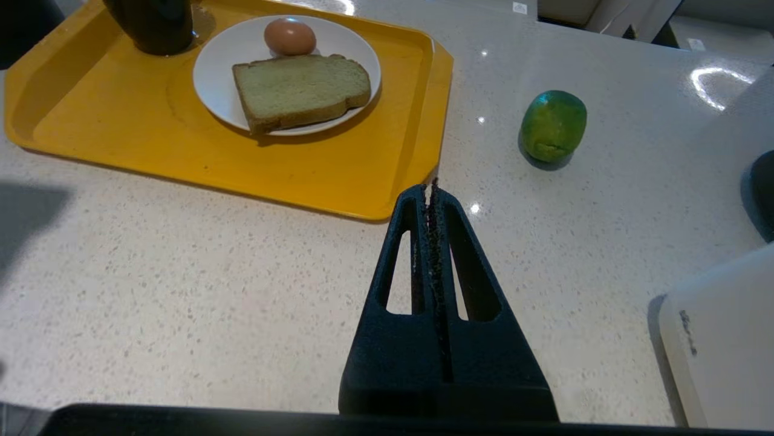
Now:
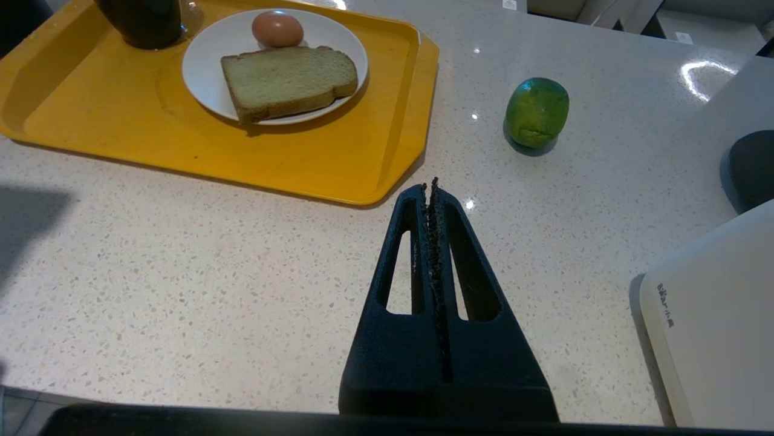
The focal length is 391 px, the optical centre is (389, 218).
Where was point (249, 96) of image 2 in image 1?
[261, 106]
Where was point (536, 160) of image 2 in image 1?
[551, 175]
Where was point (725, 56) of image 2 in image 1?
[745, 68]
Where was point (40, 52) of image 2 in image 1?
[51, 59]
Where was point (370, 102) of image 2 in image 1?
[383, 113]
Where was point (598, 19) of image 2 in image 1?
[610, 25]
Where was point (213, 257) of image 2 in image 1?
[223, 272]
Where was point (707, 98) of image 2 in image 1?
[723, 107]
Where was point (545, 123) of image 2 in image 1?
[562, 137]
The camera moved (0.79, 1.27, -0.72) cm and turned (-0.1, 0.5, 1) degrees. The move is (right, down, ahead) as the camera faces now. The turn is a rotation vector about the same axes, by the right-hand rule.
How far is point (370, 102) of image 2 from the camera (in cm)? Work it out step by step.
In image 1: (383, 113)
Lens distortion: small
Corrected for the turn = (383, 113) rotated by (0.1, -0.5, -1) degrees = (378, 112)
Parallax in y = 112 - 102 = 10 px
Pixels from centre = 112 - 218 = -106 px
Depth = (focal length · move down - pixels from centre · move ahead) / parallax = (391 · 1.27 - (-106) · (-0.72)) / 10 = (496.57 - 76.32) / 10 = 420.25 / 10 = 42.0 cm
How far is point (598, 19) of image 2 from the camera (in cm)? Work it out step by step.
In image 1: (610, 25)
Lens distortion: small
Corrected for the turn = (610, 25) rotated by (0.1, -0.5, -1) degrees = (602, 21)
Parallax in x = 602 - 598 = 4 px, too small to triangulate
Depth ≈ 157.7 cm
